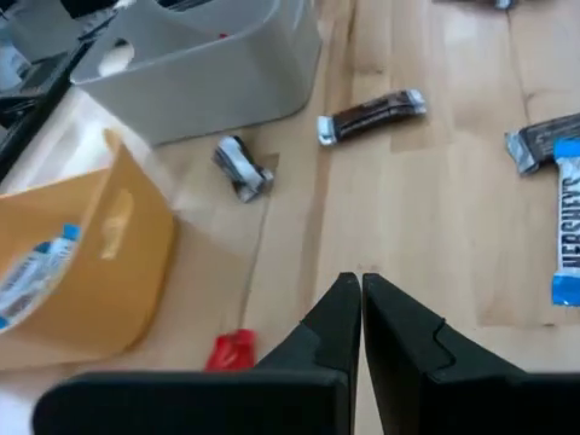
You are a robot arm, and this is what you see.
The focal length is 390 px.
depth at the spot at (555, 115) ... 22.6 cm
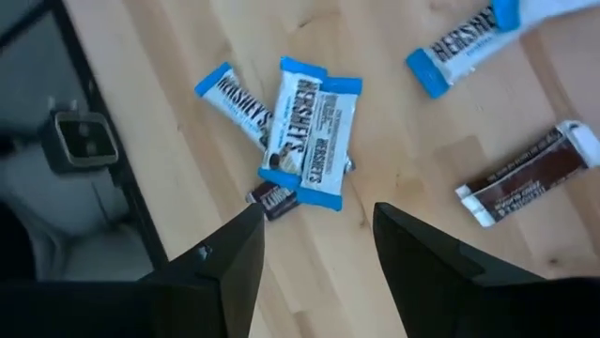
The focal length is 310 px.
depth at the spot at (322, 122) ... 21.5 cm
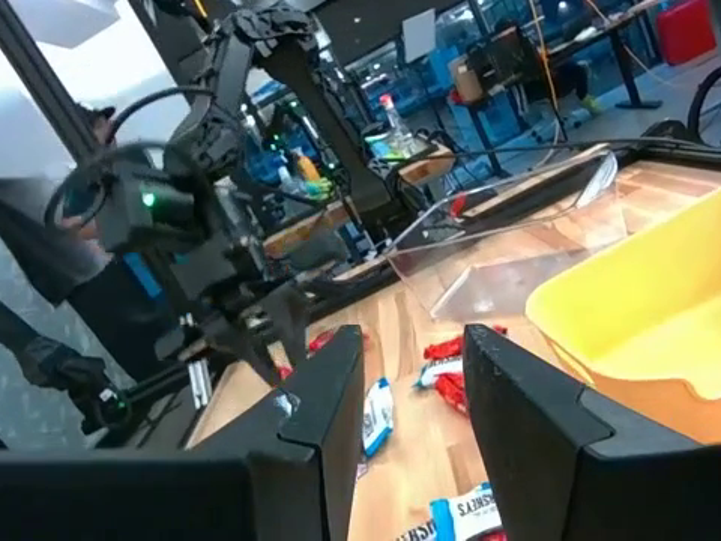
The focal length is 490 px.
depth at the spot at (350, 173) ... 71.0 cm
